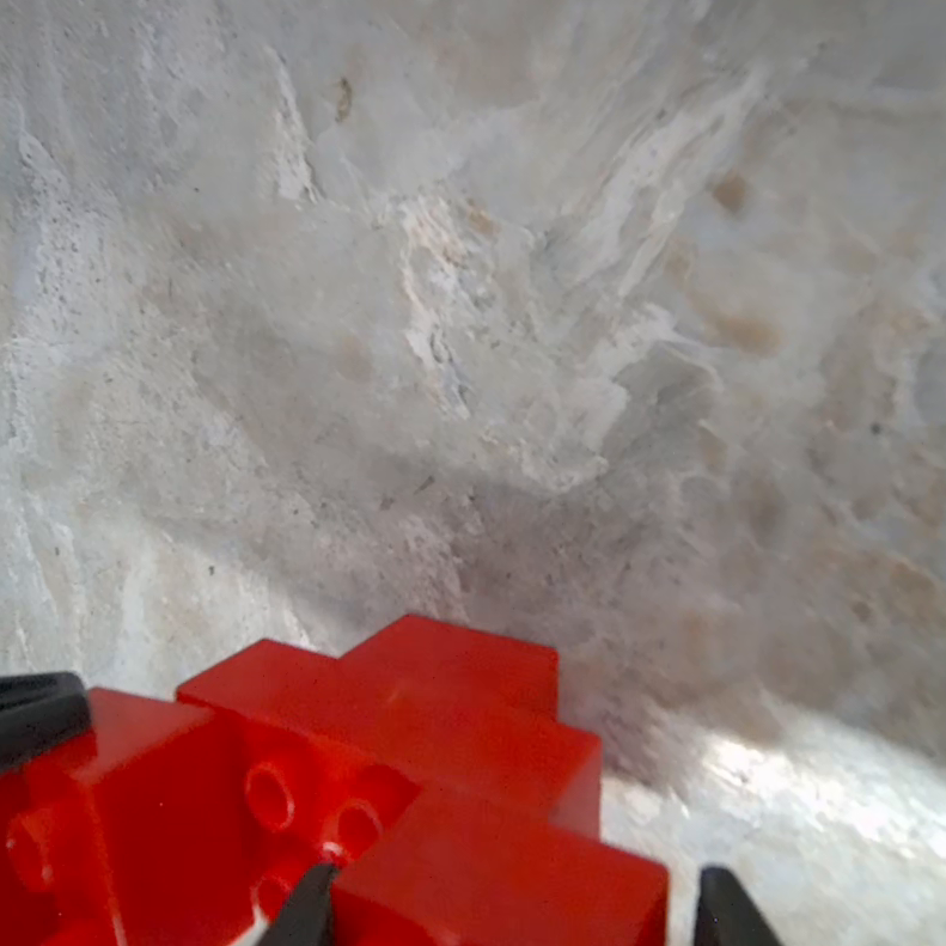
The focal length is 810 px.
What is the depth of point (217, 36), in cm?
14.8
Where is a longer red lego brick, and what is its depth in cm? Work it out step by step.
Pixel: (486, 880)
Edges: (336, 921), (664, 940)
Apparent span = sqrt((664 - 336)**2 + (940 - 921)**2) = 329 px
True span ~ 3.3 cm
Depth = focal length * true span / apparent span = 810 * 3.3 / 329 = 8.1 cm
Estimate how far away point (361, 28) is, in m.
0.133
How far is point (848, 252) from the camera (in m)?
0.103
